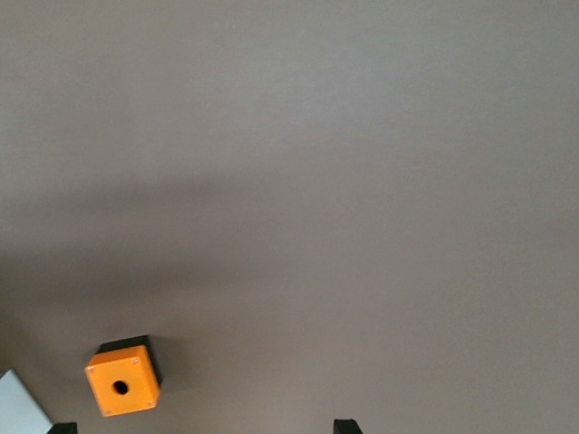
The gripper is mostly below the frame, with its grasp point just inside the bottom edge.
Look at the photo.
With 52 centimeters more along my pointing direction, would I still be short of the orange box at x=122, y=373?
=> No.
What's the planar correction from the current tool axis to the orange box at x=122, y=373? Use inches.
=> 5.1 inches left, 4.5 inches down.
